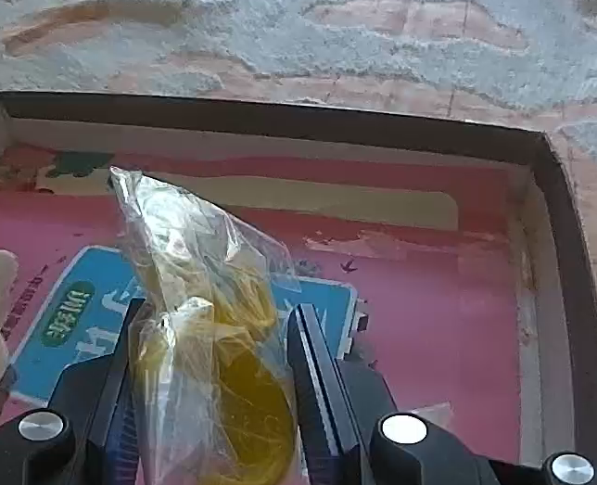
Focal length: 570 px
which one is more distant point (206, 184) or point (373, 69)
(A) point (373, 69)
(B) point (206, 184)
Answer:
A
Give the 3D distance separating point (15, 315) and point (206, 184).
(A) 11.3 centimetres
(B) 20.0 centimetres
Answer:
A
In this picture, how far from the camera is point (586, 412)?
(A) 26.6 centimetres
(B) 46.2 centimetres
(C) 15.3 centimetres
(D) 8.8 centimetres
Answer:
C
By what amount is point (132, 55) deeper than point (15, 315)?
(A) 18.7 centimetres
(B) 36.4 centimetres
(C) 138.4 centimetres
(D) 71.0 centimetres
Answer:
A
